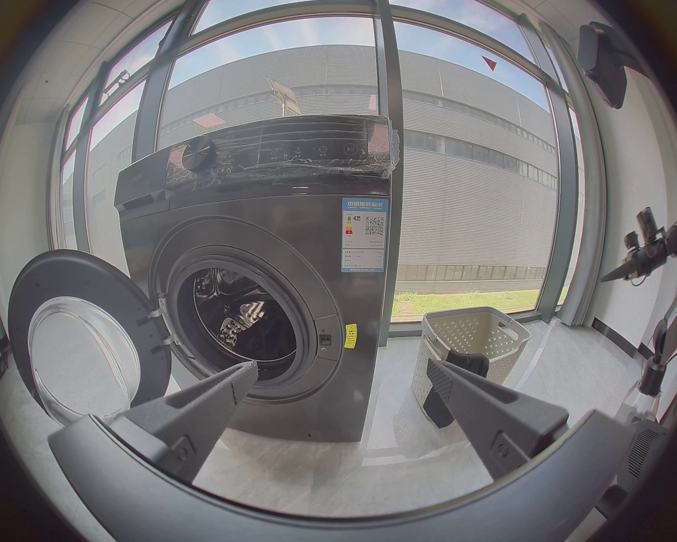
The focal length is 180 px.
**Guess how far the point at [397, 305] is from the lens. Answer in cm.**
around 102.2 cm

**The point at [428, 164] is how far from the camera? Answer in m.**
around 0.784 m

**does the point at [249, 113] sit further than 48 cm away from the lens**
yes

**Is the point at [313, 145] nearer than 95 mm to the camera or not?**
no

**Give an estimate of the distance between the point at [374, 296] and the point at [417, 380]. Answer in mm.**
around 567 mm

